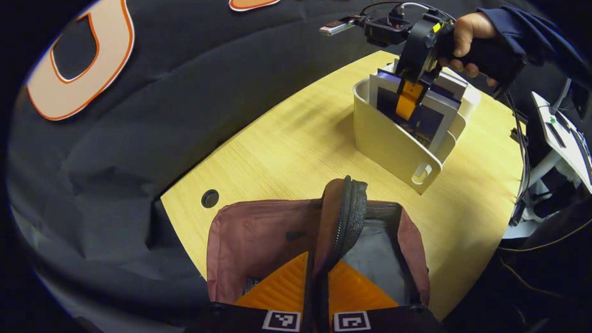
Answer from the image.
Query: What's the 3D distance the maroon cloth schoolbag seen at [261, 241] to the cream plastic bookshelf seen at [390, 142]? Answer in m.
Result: 0.336
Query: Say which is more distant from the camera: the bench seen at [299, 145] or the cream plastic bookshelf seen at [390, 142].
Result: bench
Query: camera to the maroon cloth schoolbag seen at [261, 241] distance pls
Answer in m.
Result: 0.343
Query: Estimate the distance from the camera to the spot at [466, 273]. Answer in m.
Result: 0.276
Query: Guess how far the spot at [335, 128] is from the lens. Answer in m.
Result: 0.577
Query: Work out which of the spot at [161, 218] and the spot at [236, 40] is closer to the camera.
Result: spot at [236, 40]
